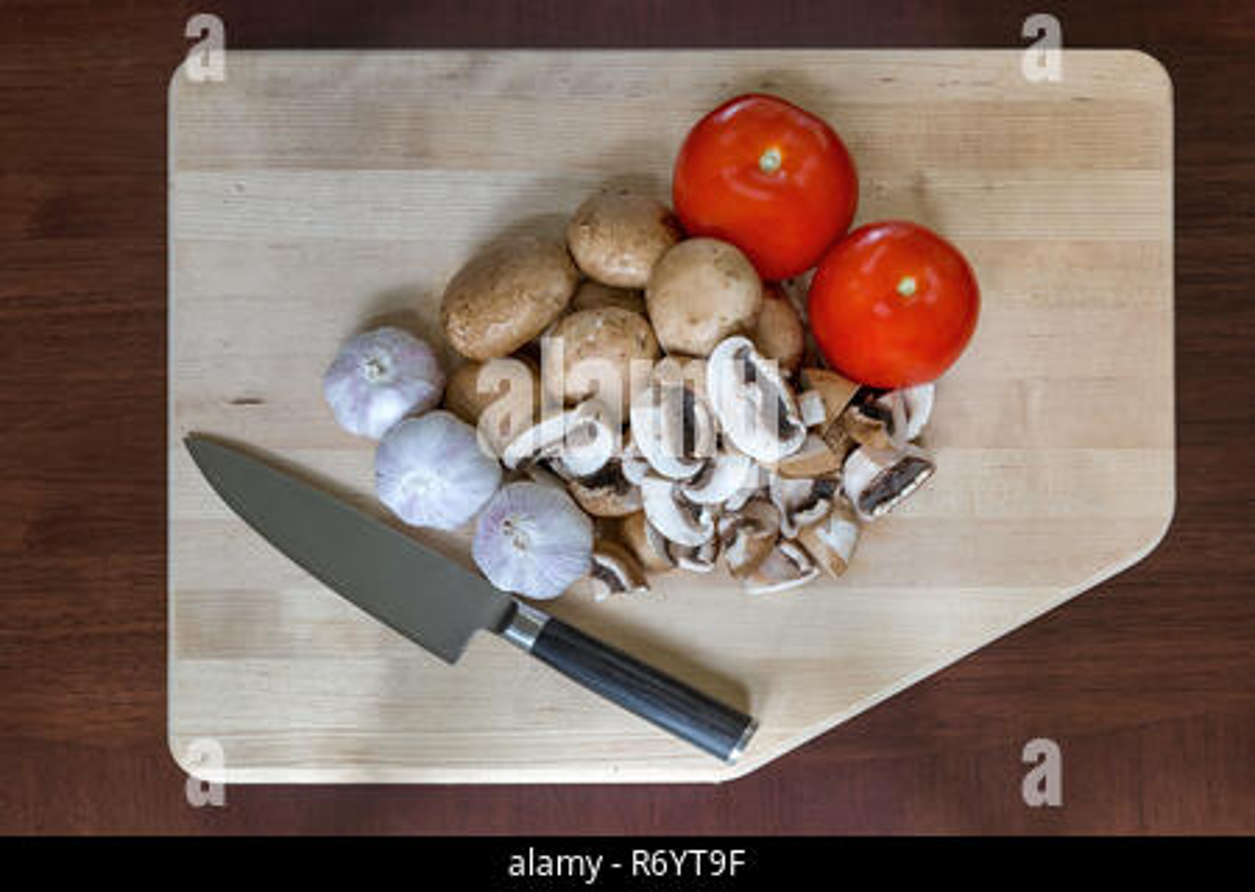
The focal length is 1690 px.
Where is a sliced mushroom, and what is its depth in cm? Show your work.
Position in the image: (754, 402)
Endpoints: (720, 344), (785, 455)
Span in pixels = sqrt((785 - 720)^2 + (455 - 344)^2) = 129 px
Physical span: about 5.5 cm
Distance = focal length * physical span / span in pixels = 1690 * 5.5 / 129 = 72.1 cm
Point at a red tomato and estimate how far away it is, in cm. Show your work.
Position in the image: (765, 182)
Endpoints: (690, 135), (843, 232)
Span in pixels = sqrt((843 - 690)^2 + (232 - 135)^2) = 181 px
Physical span: about 7.7 cm
Distance = focal length * physical span / span in pixels = 1690 * 7.7 / 181 = 71.9 cm
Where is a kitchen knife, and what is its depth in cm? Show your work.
Position in the image: (447, 597)
Endpoints: (185, 441), (743, 748)
Span in pixels = sqrt((743 - 185)^2 + (748 - 441)^2) = 637 px
Physical span: about 28.6 cm
Distance = focal length * physical span / span in pixels = 1690 * 28.6 / 637 = 75.9 cm
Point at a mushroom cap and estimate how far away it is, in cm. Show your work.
Position in the image: (506, 296)
Endpoints: (450, 338), (564, 252)
Span in pixels = sqrt((564 - 450)^2 + (338 - 252)^2) = 143 px
Physical span: about 6.2 cm
Distance = focal length * physical span / span in pixels = 1690 * 6.2 / 143 = 73.3 cm
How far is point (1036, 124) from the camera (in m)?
0.781
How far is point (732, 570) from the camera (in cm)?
76.0
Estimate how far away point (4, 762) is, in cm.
81.4
